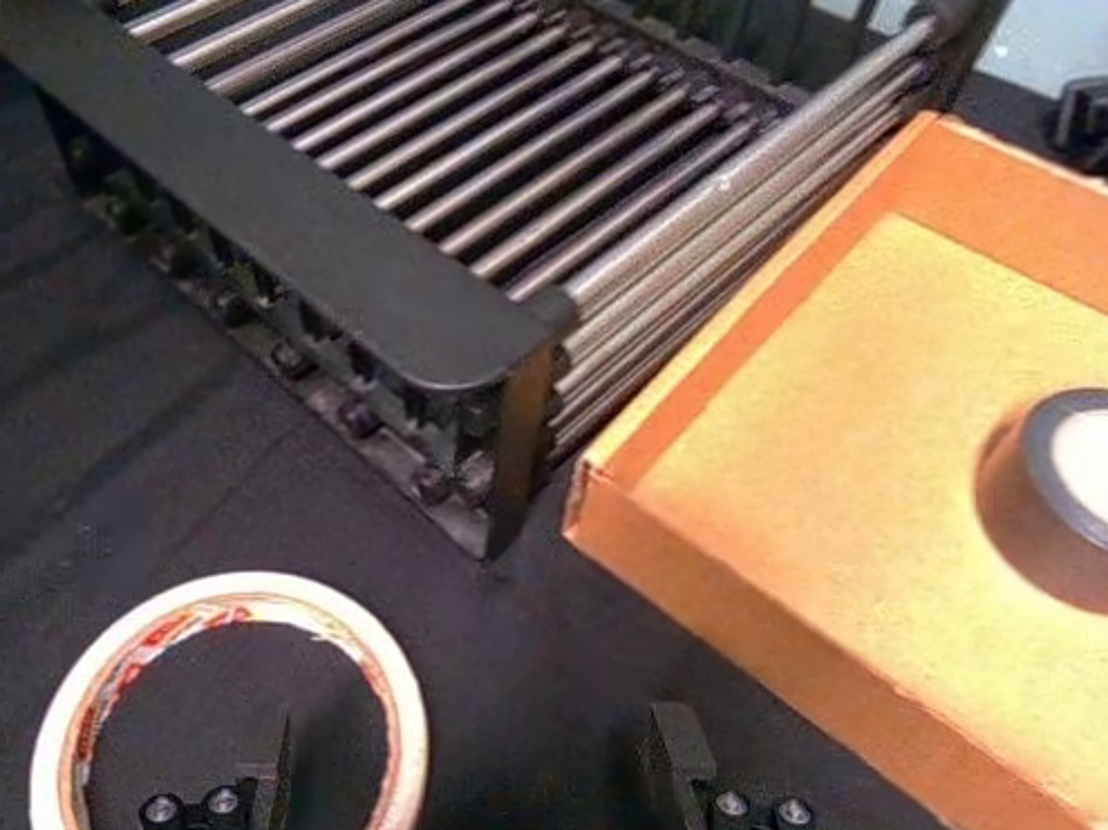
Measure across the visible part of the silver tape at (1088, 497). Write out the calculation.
Real size ≈ 5.8 cm
Edges: (1064, 392), (1064, 600)
Apparent size = 600 - 392 = 208 px
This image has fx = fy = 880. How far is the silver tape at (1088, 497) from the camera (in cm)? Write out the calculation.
Distance from the camera = focal length · real size / apparent size = 880 · 5.8 / 208 = 24.5 cm
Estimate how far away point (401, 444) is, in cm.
26.5
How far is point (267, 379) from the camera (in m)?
0.288
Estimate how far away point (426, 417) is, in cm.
24.5
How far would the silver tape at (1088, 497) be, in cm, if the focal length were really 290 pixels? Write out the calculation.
Distance from the camera = focal length · real size / apparent size = 290 · 5.8 / 208 = 8.1 cm
